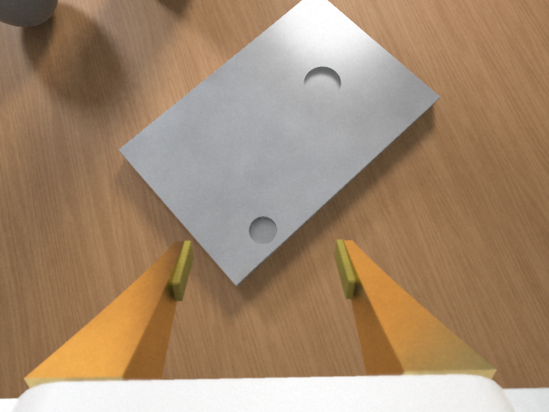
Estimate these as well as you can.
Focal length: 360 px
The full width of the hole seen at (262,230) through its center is 0.7 inches.
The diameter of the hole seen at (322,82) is 1.0 inches.
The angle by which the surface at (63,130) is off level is 0 degrees.
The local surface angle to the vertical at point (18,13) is 0 degrees.
